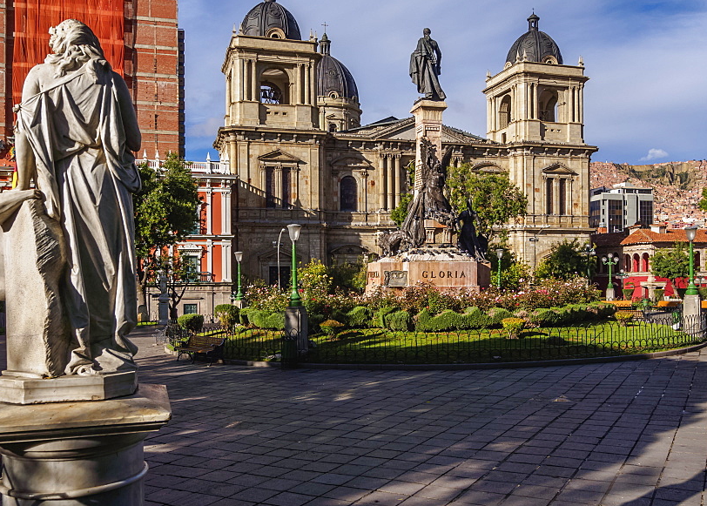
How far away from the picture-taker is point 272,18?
47873 millimetres

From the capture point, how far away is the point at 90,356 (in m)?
3.48

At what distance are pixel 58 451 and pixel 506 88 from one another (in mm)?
55150

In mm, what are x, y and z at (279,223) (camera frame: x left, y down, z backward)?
(5017, -2025, -46224)

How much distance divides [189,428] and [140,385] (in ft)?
17.1

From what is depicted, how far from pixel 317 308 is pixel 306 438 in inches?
447

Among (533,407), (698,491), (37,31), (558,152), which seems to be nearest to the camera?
(698,491)

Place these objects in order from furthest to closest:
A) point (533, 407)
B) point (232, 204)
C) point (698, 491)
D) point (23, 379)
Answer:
point (232, 204) > point (533, 407) > point (698, 491) > point (23, 379)

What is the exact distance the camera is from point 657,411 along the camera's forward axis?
9289mm

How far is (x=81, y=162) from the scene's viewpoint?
351 centimetres

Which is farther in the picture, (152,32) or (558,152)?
(558,152)

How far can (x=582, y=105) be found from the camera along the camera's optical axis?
54.3m

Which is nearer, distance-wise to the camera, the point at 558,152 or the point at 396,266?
the point at 396,266

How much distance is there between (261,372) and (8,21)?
33863mm

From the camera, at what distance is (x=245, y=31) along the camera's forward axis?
47.7 meters

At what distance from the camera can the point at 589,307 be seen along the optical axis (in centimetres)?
2085

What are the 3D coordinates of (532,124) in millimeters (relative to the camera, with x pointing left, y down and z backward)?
(-13947, -9978, -52546)

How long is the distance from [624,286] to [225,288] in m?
34.8

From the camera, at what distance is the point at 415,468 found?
6.84 metres

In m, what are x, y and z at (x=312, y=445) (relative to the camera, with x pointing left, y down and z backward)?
(0.47, 2.19, -7.78)

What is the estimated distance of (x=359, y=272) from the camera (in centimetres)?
3989

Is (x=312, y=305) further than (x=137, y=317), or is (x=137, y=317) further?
(x=312, y=305)

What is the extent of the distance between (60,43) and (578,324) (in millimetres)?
18440
